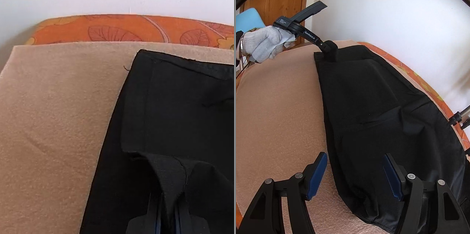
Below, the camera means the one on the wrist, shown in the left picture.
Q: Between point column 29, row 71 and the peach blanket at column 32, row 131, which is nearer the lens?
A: The peach blanket at column 32, row 131 is the nearer one.
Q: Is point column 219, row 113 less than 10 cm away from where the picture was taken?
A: No
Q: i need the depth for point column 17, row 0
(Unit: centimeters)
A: Around 33.1 cm.
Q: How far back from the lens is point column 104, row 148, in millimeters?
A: Depth: 194 mm.
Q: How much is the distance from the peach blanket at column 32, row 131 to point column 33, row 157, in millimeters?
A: Straight line: 30 mm.
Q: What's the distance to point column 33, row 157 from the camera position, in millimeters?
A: Depth: 195 mm.
